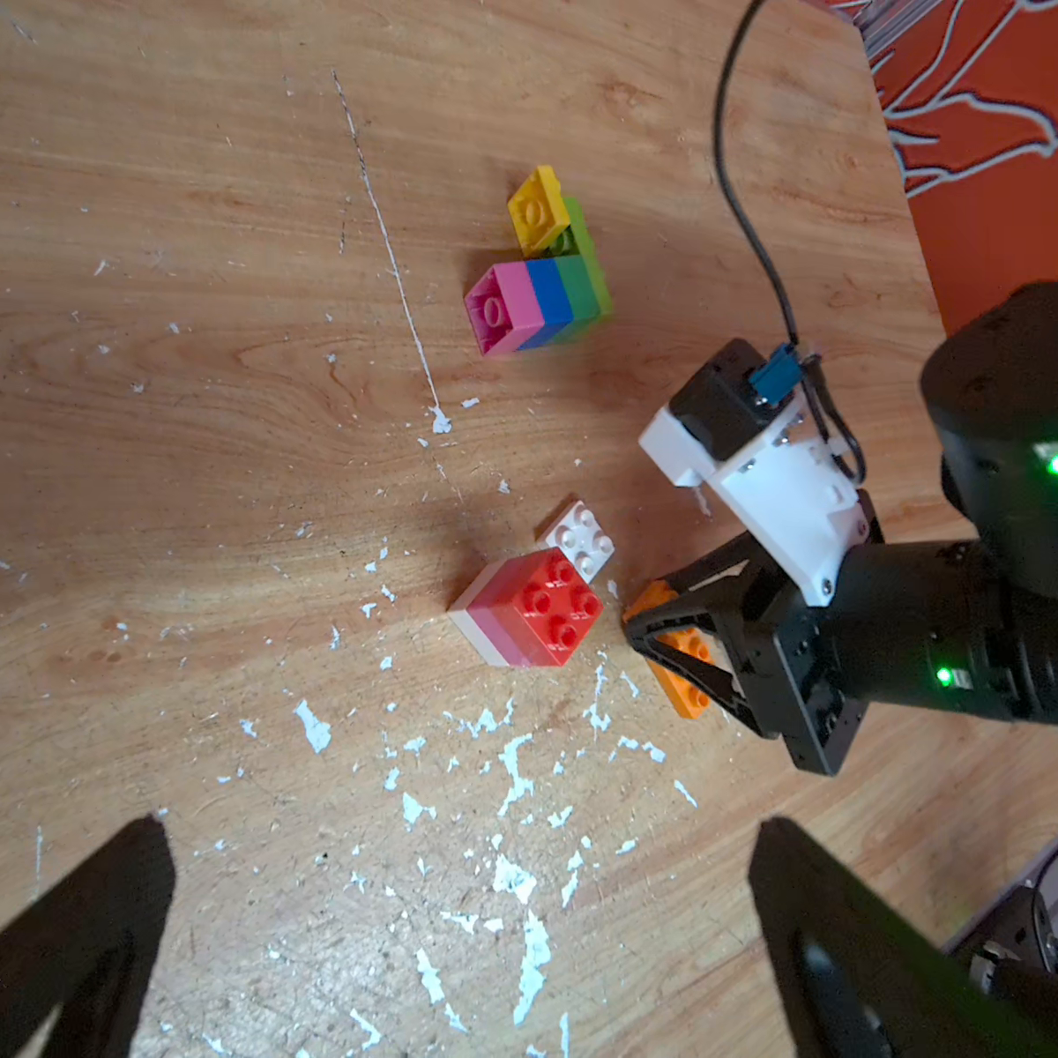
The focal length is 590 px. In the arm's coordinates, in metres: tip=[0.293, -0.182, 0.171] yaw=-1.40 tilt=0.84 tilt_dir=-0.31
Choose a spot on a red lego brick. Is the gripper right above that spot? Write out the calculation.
Red lego brick: pixel (532, 607)
Where the gripper would land: (274, 750)
Gap right in the image ≈ 0.078 m
Gap up in the image ≈ 0.047 m
Image right, in the arm's axes = (cos(yaw), sin(yaw)) = (cos(-1.40), sin(-1.40)) = (0.170, -0.985)
Image up, in the arm's axes = (-sin(yaw), cos(yaw)) = (0.985, 0.170)
Move = gap right × image right + gap up × image up = 0.078 × (0.170, -0.985) + 0.047 × (0.985, 0.170) = (0.060, -0.069) m
Target = tip + move = (0.293, -0.182) + (0.060, -0.069) = (0.353, -0.251) m
Length of the move = √(0.060² + (-0.069)²) = 0.091 m
Lined up (within 0.02 m)? 0.091 ≥ 0.02, so no
